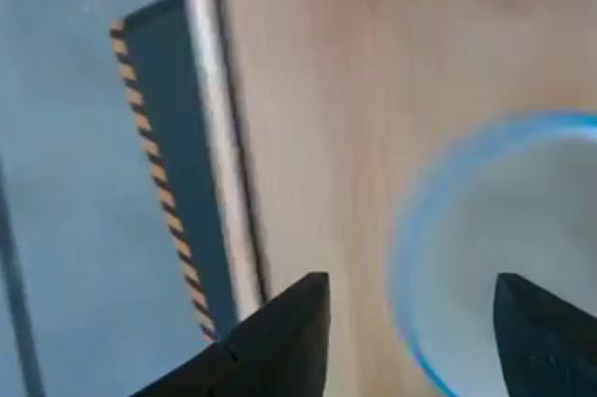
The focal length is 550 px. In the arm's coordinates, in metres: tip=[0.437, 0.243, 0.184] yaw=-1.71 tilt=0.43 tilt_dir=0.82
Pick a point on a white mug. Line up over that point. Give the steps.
White mug: pixel (563, 199)
Where the gripper would land: (507, 215)
Offset right in the picture ≈ 0.023 m
Offset up in the picture ≈ 0.008 m
Picture right, in the arm's axes = (cos(yaw), sin(yaw)) = (cos(-1.71), sin(-1.71)) = (-0.139, -0.990)
Picture up, in the arm's axes = (-sin(yaw), cos(yaw)) = (0.990, -0.139)
Move = offset right · picture right + offset up · picture up = 0.023 · (-0.139, -0.990) + 0.008 · (0.990, -0.139) = (0.005, -0.024) m
Goal = tip + move = (0.437, 0.243) + (0.005, -0.024) = (0.442, 0.219) m
Length of the move = √(0.005² + (-0.024)²) = 0.025 m
Lined up already (within 0.02 m)? 0.025 ≥ 0.02, so no
